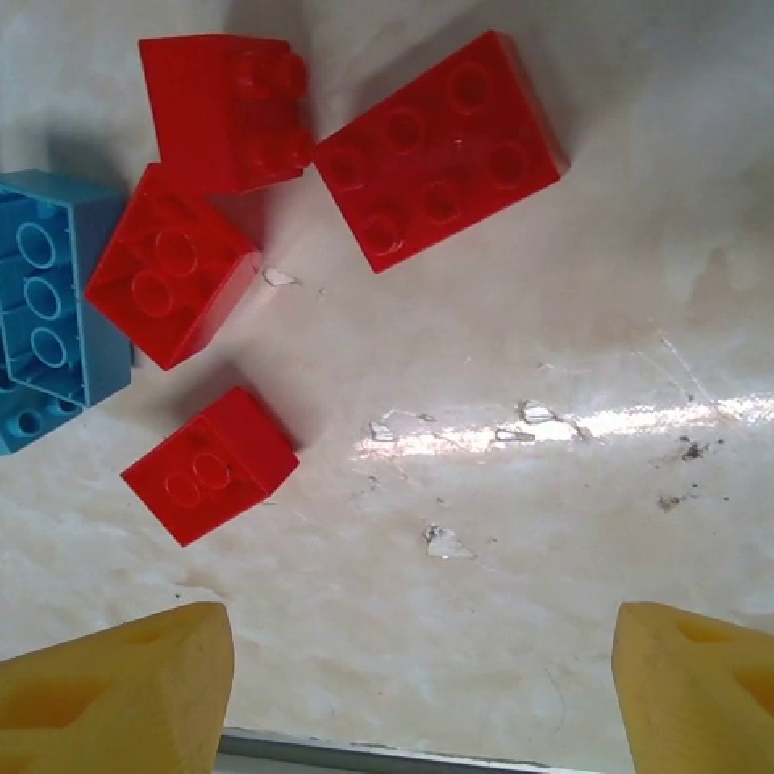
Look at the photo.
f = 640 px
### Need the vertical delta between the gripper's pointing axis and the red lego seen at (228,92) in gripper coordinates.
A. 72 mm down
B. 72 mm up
B

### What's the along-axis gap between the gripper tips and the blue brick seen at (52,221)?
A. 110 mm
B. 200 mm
A

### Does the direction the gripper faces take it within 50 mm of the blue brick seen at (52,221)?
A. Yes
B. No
B

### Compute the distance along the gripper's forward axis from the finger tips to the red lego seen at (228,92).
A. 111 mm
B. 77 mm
B

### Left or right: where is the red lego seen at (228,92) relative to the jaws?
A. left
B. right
A

